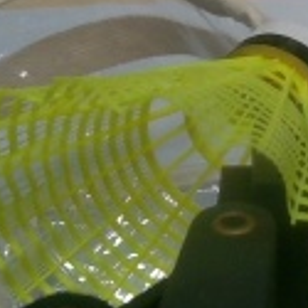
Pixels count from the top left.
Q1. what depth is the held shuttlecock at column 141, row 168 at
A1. 174 millimetres

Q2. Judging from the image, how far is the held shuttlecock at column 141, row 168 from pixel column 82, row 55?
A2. 105 millimetres

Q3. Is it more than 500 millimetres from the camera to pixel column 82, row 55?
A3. nope

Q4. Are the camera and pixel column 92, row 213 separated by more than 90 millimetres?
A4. yep

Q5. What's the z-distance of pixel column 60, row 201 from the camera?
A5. 160 millimetres

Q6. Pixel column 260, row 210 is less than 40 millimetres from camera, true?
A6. nope

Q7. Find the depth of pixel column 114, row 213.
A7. 171 millimetres

